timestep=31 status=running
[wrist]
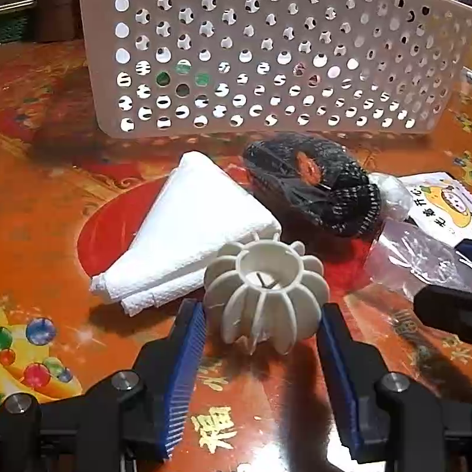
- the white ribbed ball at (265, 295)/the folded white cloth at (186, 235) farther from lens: The folded white cloth.
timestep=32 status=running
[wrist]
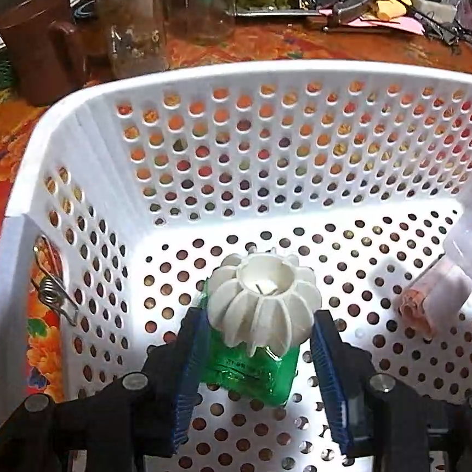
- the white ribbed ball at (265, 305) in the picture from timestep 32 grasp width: 4.0 cm.
